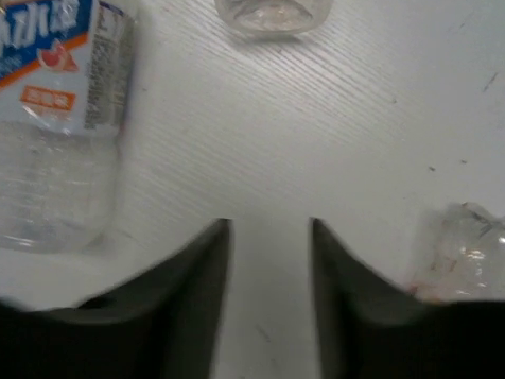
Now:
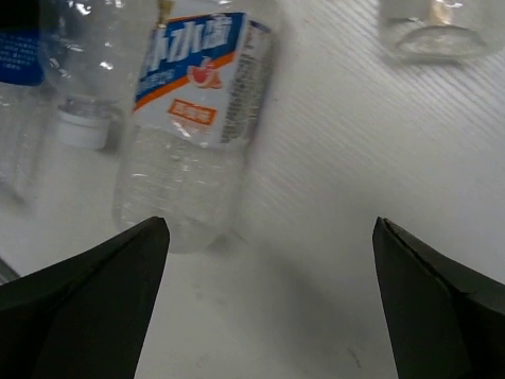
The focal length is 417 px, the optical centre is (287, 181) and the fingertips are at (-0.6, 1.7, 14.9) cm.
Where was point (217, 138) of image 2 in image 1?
[80, 124]
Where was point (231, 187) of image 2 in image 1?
[105, 177]
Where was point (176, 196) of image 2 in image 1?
[42, 192]
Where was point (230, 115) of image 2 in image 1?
[92, 99]
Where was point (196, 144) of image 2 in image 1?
[58, 132]
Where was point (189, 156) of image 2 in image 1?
[51, 146]
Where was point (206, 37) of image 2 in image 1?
[53, 19]
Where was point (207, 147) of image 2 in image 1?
[70, 134]
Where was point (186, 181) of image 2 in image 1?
[51, 174]
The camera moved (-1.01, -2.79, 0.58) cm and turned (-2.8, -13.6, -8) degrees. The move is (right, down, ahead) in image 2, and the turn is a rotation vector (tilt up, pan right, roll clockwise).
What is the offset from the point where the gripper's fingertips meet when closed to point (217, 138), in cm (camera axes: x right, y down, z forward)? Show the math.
Same point in image 1: (80, 124)
Lens distortion: small
Corrected for the turn = (80, 124) rotated by (2.8, 13.6, 8) degrees = (201, 89)
Disparity in y = 89 − 138 = -49 px
Pixels from centre = 89 − 181 = -92 px
Depth = (focal length × move down − pixels from centre × move ahead) / disparity = (417 × (-2.79) − (-92) × 0.58) / (-49) = (-1163.43 − (-53.36)) / (-49) = -1110.07 / (-49) = 22.7 cm
Right of the camera = (x − centre x) × depth / focal length = (217 − 287) × 22.7 / 417 = -3.8 cm
Down from the camera = (y − centre y) × depth / focal length = (138 − 181) × 22.7 / 417 = -2.3 cm
Offset = (right, down, depth) − fingertips = (-3.8, -2.3, 22.7) − (-0.6, 1.7, 14.9) = (-3.2, -4.0, 7.8) cm
Would closing now pinch that exact spot? no
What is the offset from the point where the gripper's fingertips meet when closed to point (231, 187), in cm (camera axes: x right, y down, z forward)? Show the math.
Same point in image 1: (105, 177)
Lens distortion: small
Corrected for the turn = (105, 177) rotated by (2.8, 13.6, 8) degrees = (216, 141)
Disparity in y = 141 − 187 = -46 px
Pixels from centre = 141 − 181 = -40 px
Depth = (focal length × move down − pixels from centre × move ahead) / disparity = (417 × (-2.79) − (-40) × 0.58) / (-46) = (-1163.43 − (-23.2)) / (-46) = -1140.23 / (-46) = 24.8 cm
Right of the camera = (x − centre x) × depth / focal length = (231 − 287) × 24.8 / 417 = -3.3 cm
Down from the camera = (y − centre y) × depth / focal length = (187 − 181) × 24.8 / 417 = 0.4 cm
Offset = (right, down, depth) − fingertips = (-3.3, 0.4, 24.8) − (-0.6, 1.7, 14.9) = (-2.7, -1.3, 9.9) cm
Would closing now pinch that exact spot? no
